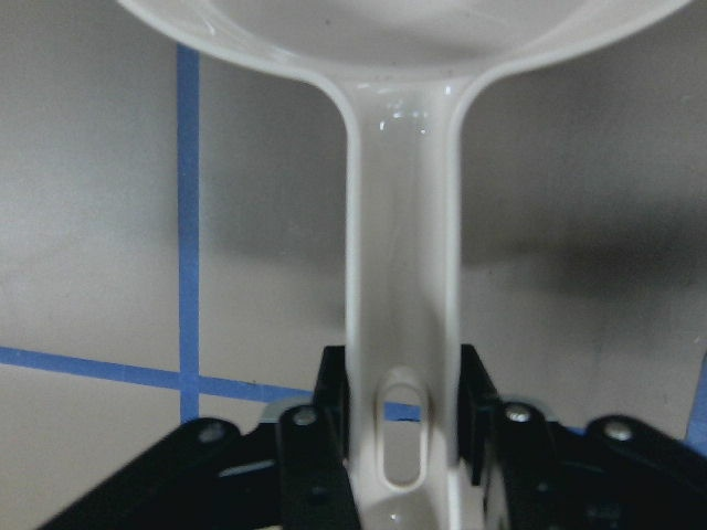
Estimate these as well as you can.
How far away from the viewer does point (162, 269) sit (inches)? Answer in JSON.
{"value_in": 9.3}
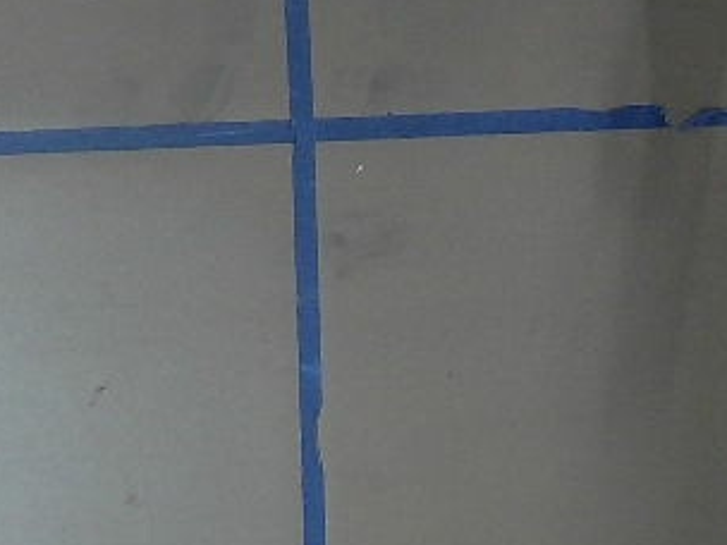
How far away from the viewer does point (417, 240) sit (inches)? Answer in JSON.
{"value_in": 19.1}
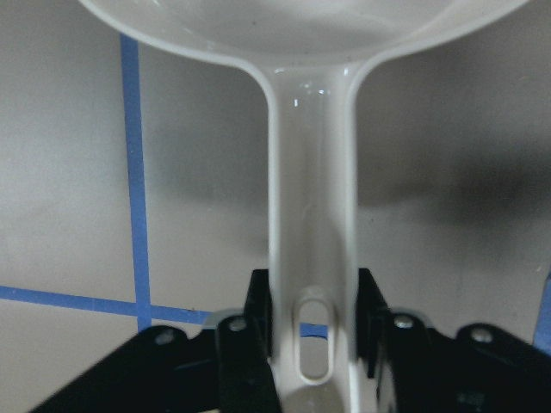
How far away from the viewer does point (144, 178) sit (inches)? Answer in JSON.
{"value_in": 9.0}
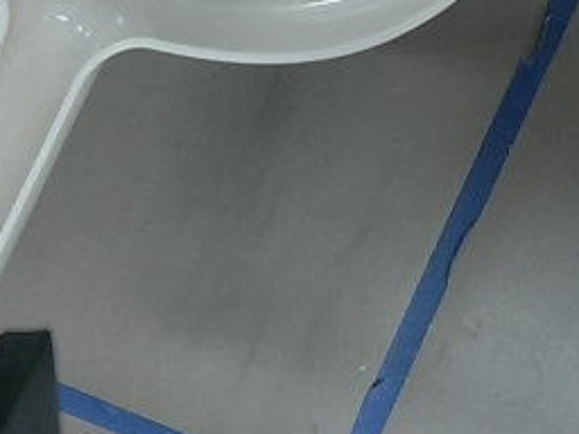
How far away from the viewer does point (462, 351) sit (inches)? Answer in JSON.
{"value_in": 15.0}
